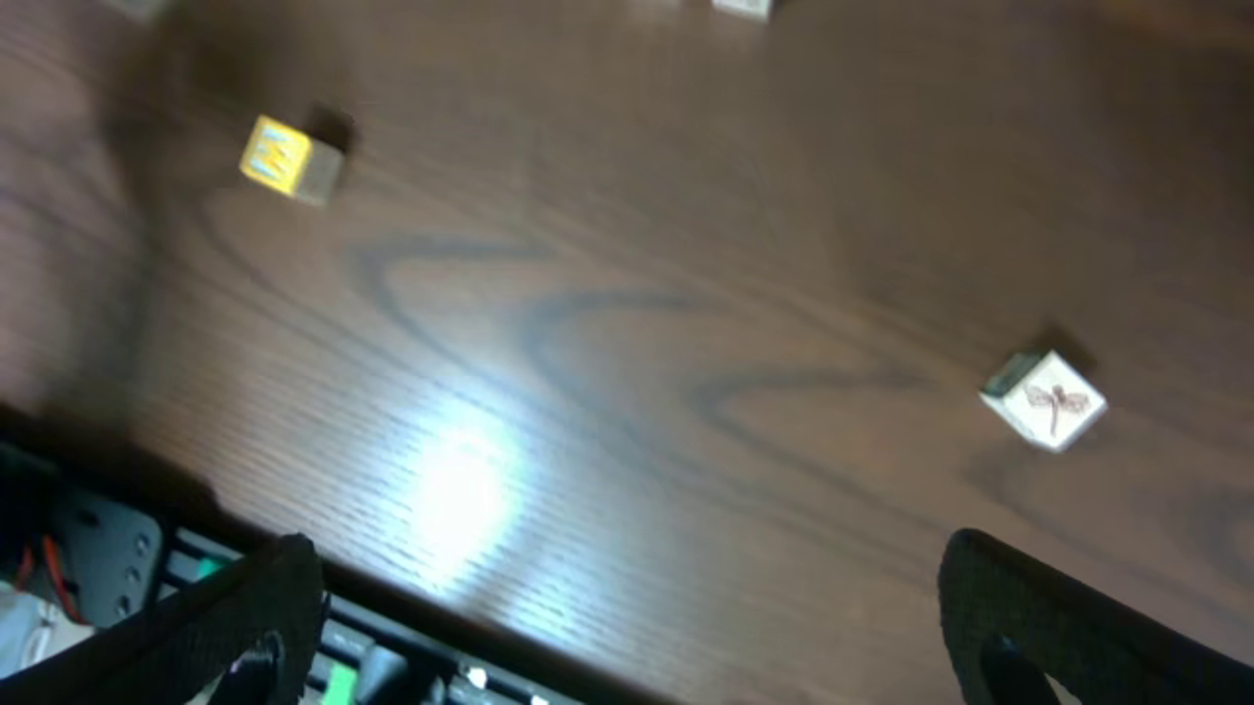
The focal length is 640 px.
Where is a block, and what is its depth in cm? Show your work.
Pixel: (1039, 392)
Edge pixels: (1014, 427), (1073, 369)
Apparent size = √((1073 − 1014)² + (427 − 369)²) = 83 px
Real size ≈ 3.4 cm
Distance = focal length × real size / apparent size = 640 × 3.4 / 83 = 26.2 cm
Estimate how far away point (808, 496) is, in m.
0.314
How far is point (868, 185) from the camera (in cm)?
30.5
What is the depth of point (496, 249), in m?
0.331
